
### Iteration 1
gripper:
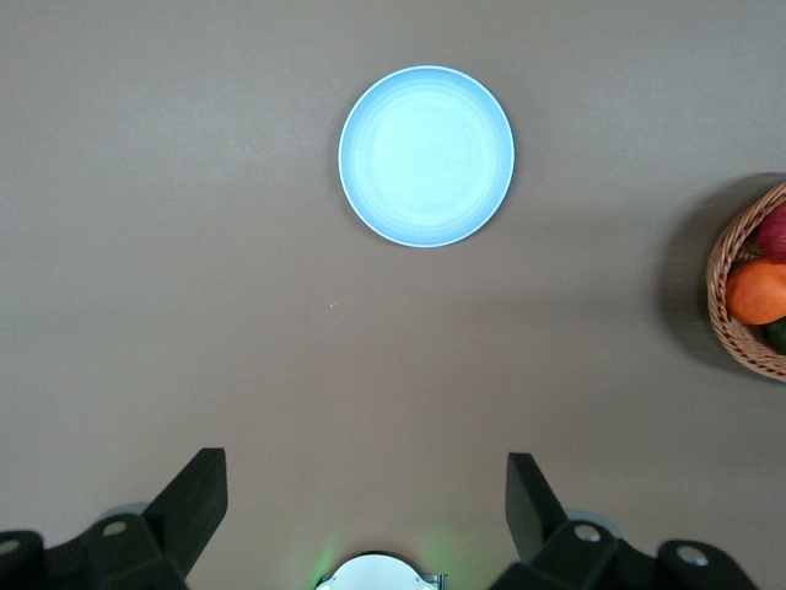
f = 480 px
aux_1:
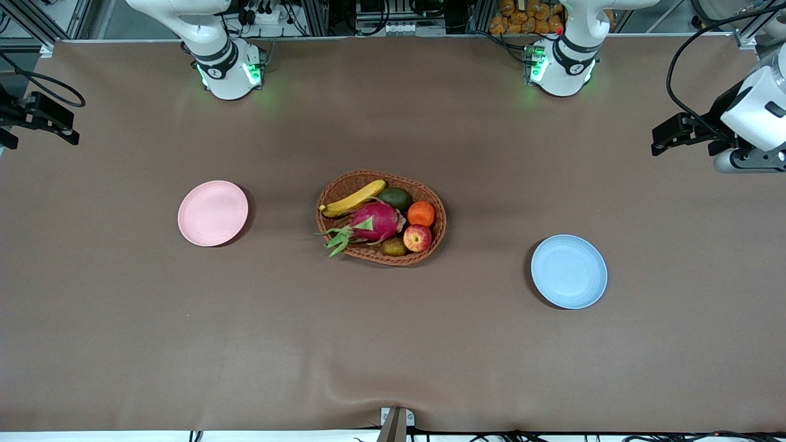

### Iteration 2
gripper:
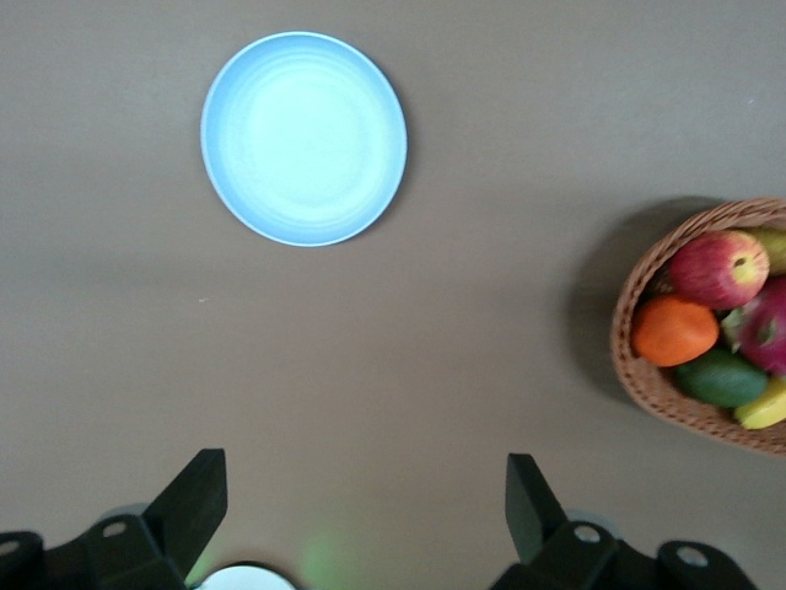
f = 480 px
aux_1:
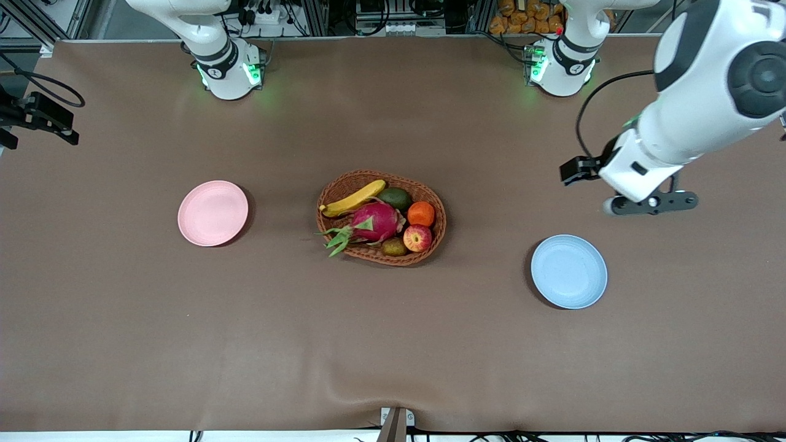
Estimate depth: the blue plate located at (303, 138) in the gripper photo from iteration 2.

47.5 cm

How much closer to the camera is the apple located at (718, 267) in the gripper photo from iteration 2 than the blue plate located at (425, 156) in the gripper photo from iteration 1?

14.8 cm

